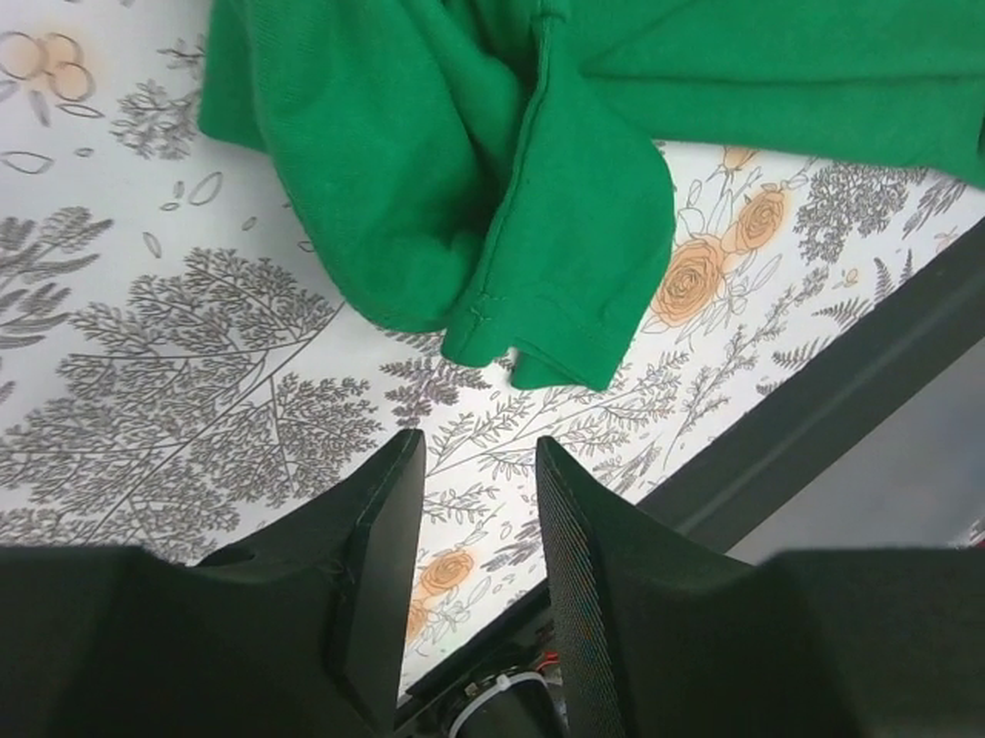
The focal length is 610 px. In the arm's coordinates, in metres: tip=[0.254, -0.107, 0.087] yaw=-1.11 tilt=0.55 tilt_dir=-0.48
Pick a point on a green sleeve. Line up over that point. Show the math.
Green sleeve: pixel (464, 185)
Where the gripper would land: (382, 323)
Error right in the picture: about 0.014 m
Error up in the picture: about 0.055 m
Picture right, in the arm's axes = (cos(yaw), sin(yaw)) = (cos(-1.11), sin(-1.11)) = (0.445, -0.896)
Picture up, in the arm's axes = (-sin(yaw), cos(yaw)) = (0.896, 0.445)
Move = error right * picture right + error up * picture up = 0.014 * (0.445, -0.896) + 0.055 * (0.896, 0.445) = (0.056, 0.012) m
Target = tip + move = (0.254, -0.107) + (0.056, 0.012) = (0.310, -0.095) m
Length of the move = sqrt(0.056^2 + 0.012^2) = 0.057 m
Lined up to begin with (within 0.02 m)? 0.057 >= 0.02, so no
